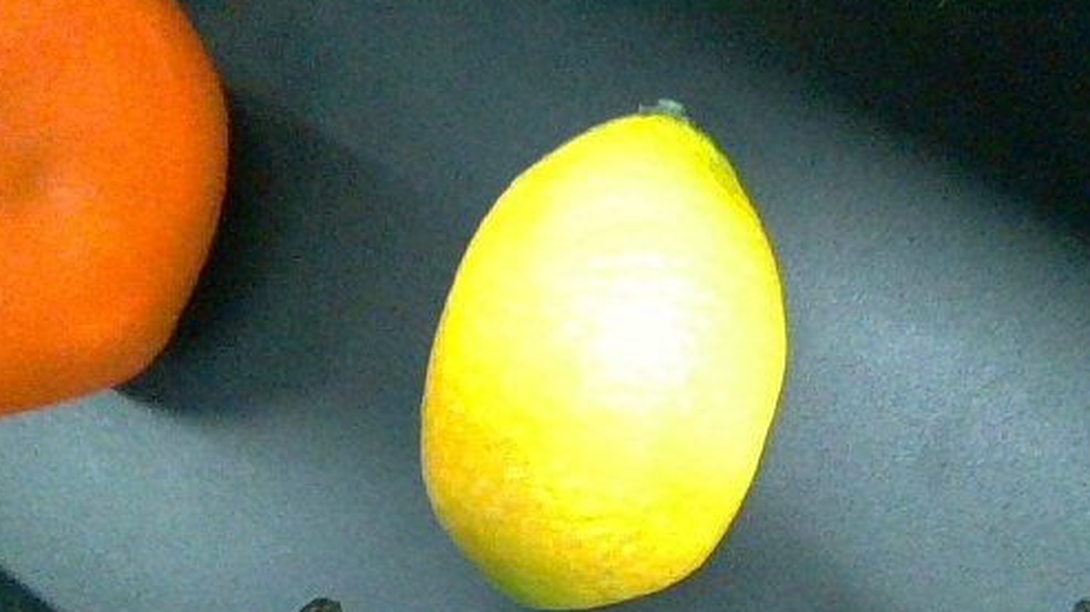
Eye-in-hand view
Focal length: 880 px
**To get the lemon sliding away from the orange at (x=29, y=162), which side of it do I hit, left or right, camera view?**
Left.

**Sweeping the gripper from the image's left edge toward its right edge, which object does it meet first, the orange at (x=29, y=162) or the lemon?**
The orange.

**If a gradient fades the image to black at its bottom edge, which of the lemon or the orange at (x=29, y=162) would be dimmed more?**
The lemon.

